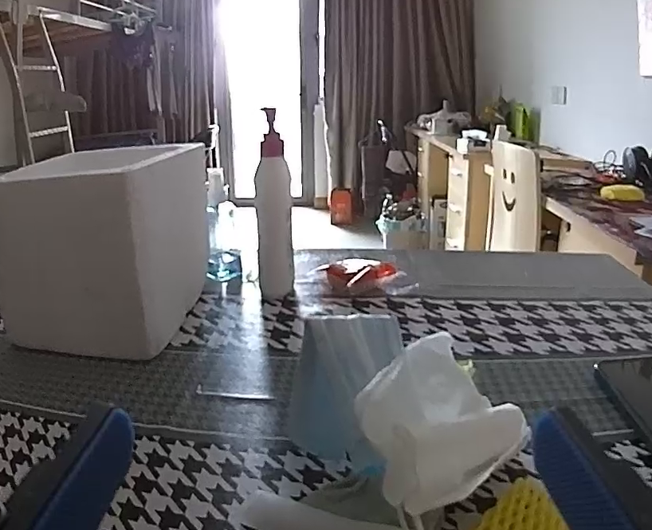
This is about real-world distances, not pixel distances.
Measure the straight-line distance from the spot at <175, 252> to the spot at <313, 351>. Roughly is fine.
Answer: They're about 22 cm apart.
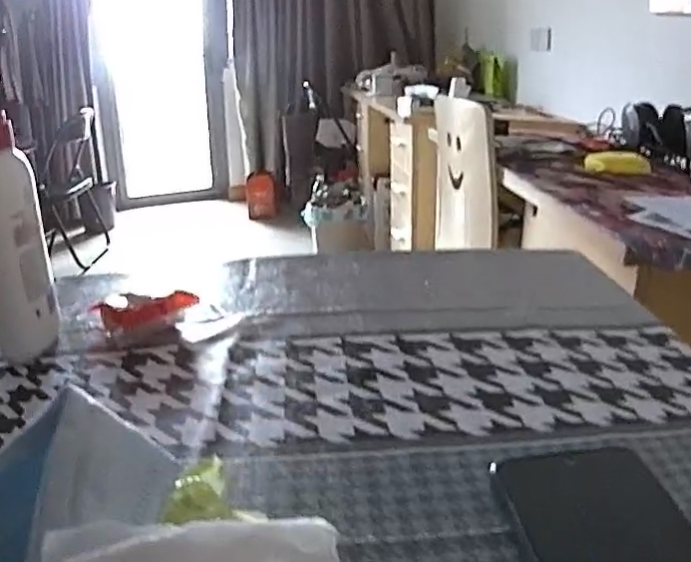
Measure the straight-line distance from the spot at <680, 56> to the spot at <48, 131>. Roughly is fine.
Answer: They're about 340 cm apart.
